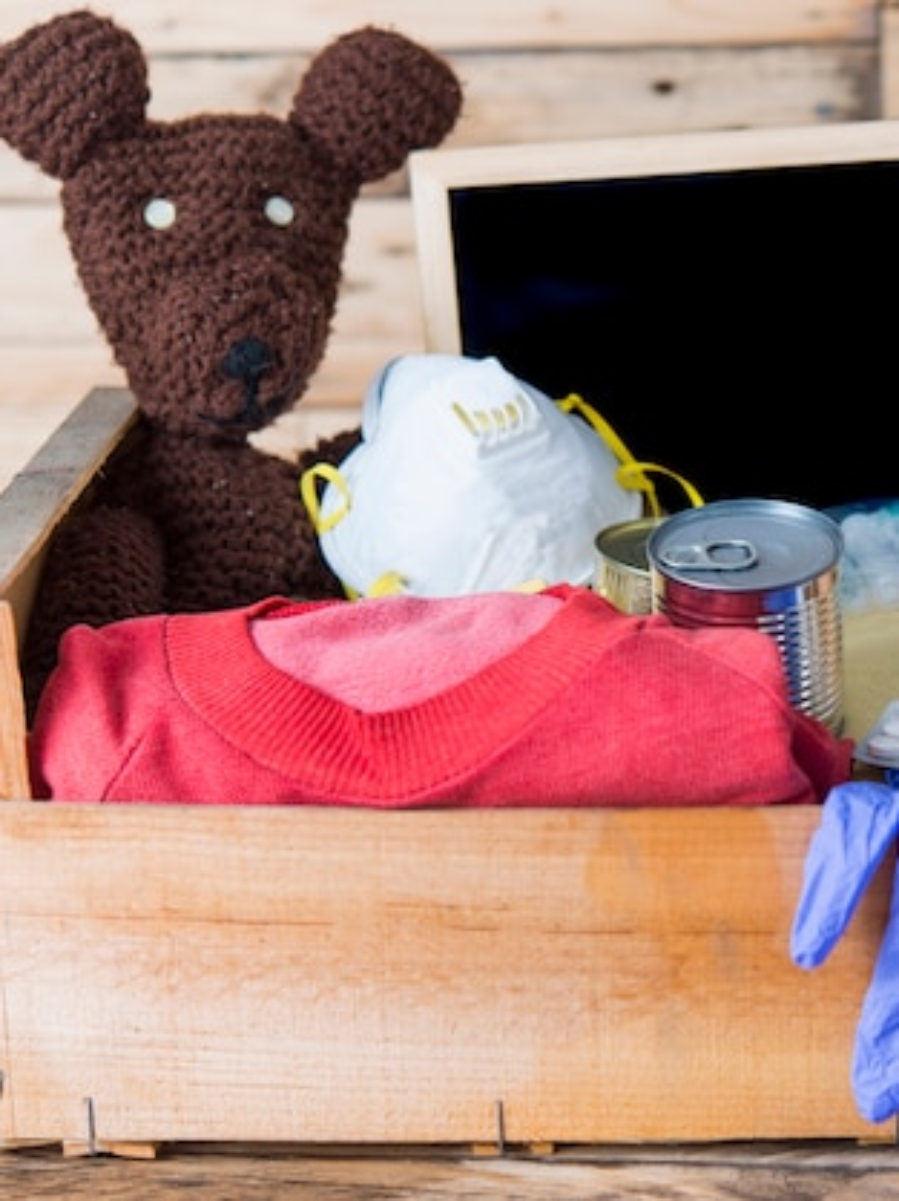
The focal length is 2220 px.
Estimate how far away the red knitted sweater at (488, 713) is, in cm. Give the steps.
Endpoints: (30, 744), (849, 744)
Real span ≈ 31.7 cm
Span in the image = 849 - 30 = 819 px
Depth = focal length · real span / span in the image = 2220 · 31.7 / 819 = 85.9 cm
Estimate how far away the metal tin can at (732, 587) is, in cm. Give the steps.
Endpoints: (811, 508), (812, 720)
Real span ≈ 9.0 cm
Span in the image = √((812 - 811)² + (720 - 508)²) = 212 px
Depth = focal length · real span / span in the image = 2220 · 9.0 / 212 = 94.2 cm
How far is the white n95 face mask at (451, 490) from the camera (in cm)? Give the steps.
Endpoints: (301, 493), (640, 493)
Real span ≈ 16.5 cm
Span in the image = 640 - 301 = 339 px
Depth = focal length · real span / span in the image = 2220 · 16.5 / 339 = 108.1 cm
